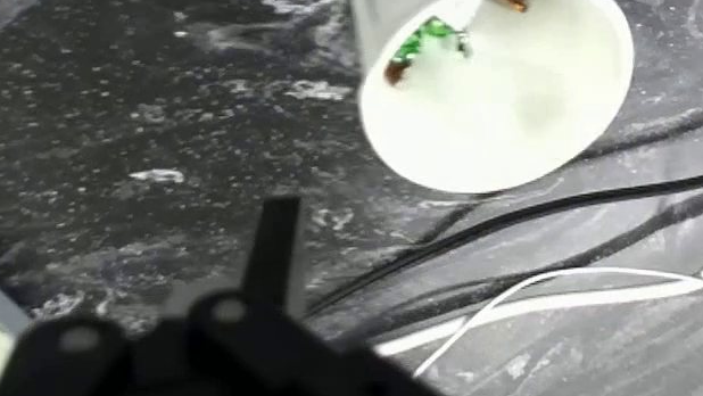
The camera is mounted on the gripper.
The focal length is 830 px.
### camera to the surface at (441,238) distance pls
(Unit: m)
0.49 m

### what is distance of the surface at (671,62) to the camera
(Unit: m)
0.42 m

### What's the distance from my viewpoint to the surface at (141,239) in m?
0.44 m

